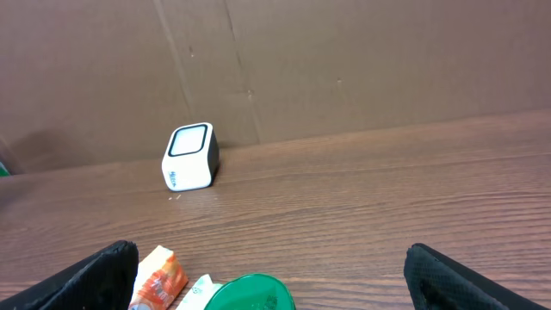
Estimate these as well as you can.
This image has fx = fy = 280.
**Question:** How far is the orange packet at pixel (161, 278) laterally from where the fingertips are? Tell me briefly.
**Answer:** Probably 11.7cm left.

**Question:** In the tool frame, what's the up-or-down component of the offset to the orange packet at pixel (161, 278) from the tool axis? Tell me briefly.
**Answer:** A correction of 16.7cm down.

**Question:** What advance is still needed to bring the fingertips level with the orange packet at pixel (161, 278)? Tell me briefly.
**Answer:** Looks like 13.7cm.

